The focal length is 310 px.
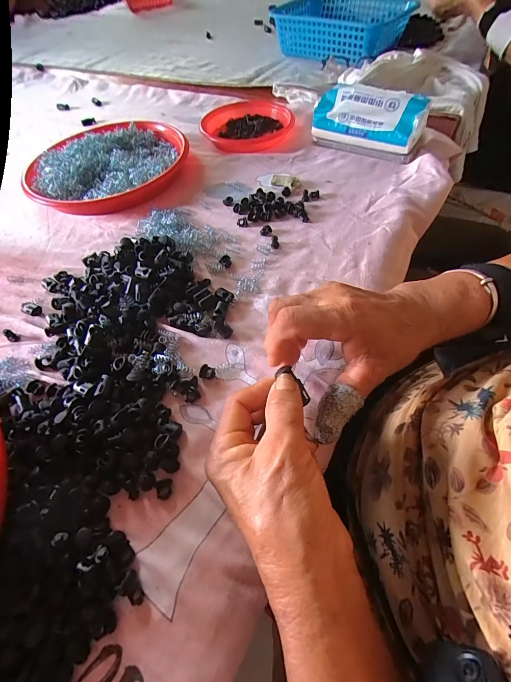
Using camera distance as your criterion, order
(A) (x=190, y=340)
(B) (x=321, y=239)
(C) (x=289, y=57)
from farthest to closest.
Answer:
(C) (x=289, y=57)
(B) (x=321, y=239)
(A) (x=190, y=340)

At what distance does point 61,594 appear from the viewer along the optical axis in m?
0.189

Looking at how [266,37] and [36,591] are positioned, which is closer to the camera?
[36,591]

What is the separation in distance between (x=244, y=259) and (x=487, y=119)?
725mm

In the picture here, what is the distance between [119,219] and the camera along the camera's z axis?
1.445 ft

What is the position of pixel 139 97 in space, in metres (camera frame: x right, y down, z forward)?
(-0.267, -0.563, 0.714)

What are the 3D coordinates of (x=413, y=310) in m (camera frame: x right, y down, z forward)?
(0.116, -0.022, 0.227)

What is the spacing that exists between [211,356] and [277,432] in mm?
143

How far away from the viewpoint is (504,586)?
142mm

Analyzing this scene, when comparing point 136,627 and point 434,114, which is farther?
point 434,114

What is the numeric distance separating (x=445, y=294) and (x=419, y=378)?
10.0 cm

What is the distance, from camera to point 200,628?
0.187 m

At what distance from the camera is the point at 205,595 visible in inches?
7.64

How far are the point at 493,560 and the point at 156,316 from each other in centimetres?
31.2

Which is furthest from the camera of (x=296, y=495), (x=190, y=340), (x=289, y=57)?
(x=289, y=57)

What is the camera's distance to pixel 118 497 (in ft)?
0.767

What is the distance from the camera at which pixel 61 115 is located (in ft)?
2.238

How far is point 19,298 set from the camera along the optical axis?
0.363 meters

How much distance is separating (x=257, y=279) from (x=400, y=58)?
26.98 inches

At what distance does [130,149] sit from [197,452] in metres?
0.540

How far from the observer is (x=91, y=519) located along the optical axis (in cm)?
21.7

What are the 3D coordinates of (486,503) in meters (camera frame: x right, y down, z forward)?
(0.126, 0.089, 0.169)

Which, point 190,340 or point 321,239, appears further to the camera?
point 321,239
